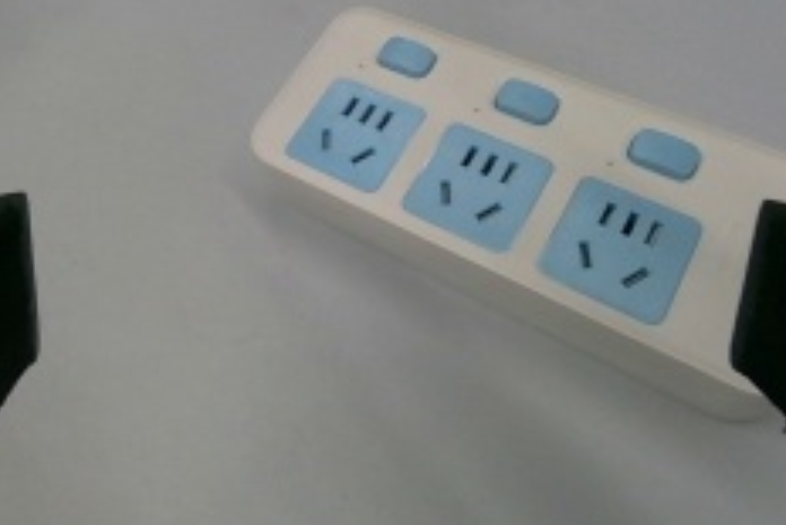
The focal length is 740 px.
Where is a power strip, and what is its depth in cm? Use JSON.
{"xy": [560, 194], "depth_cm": 20.9}
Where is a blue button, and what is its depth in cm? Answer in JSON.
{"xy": [658, 150], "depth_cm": 20.8}
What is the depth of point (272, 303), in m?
0.241
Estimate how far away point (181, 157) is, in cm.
27.8
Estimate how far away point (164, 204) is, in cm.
26.9
